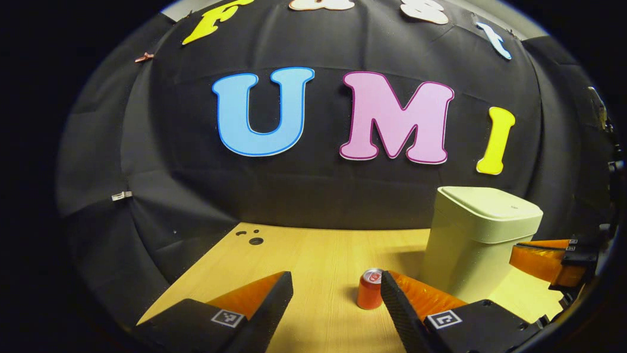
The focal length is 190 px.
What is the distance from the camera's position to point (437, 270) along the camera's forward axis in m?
0.292

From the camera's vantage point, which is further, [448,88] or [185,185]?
[185,185]

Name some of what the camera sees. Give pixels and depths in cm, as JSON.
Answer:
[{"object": "bin", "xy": [479, 240], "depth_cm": 18.9}, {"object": "can", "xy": [370, 289], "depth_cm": 29.2}, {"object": "table", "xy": [309, 256], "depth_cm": 54.3}]

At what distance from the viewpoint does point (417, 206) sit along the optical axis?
0.594m

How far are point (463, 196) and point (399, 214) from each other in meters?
0.364

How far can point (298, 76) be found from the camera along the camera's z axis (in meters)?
0.491

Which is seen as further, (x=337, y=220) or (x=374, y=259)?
(x=337, y=220)

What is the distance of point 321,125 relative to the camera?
1.762 feet

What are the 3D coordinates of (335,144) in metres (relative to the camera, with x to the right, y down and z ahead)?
(0.063, -0.107, 0.552)

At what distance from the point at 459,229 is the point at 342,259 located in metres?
0.372

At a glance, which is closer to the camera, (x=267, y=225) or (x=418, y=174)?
(x=418, y=174)

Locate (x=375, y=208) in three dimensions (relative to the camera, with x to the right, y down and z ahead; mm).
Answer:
(212, 126, 621)

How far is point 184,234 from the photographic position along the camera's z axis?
0.648m

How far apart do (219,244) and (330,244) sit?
1.346ft

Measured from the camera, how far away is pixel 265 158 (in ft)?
1.941

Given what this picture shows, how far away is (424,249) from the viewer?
1.701 ft

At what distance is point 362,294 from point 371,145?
1.469ft

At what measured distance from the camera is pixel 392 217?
2.056 feet
